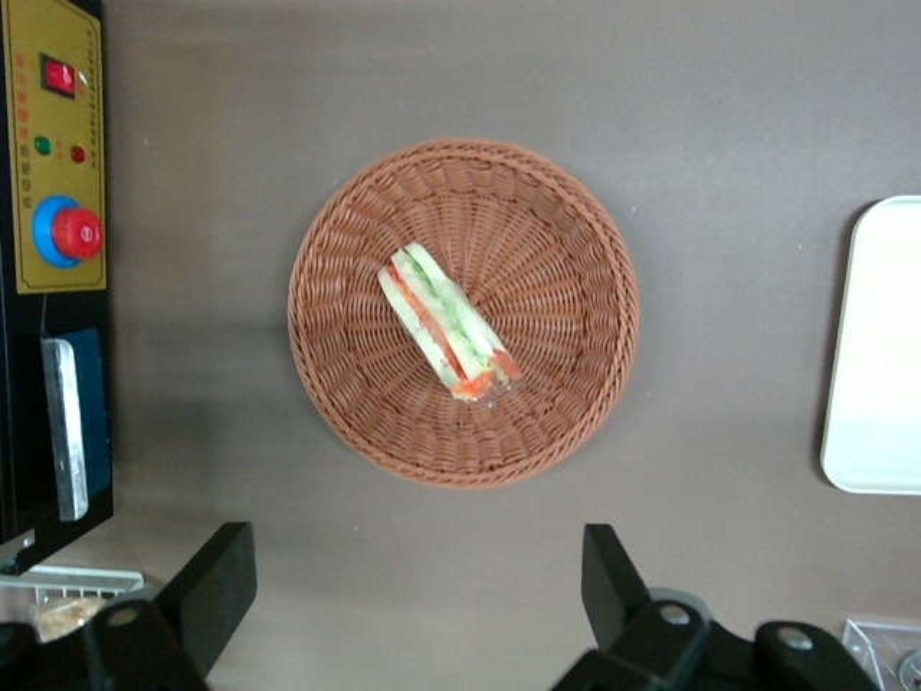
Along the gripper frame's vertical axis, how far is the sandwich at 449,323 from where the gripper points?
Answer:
Shift 31 mm up.
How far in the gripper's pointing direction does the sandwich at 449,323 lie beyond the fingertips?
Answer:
268 mm along the approach axis.
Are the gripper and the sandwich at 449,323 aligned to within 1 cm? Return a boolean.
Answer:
False
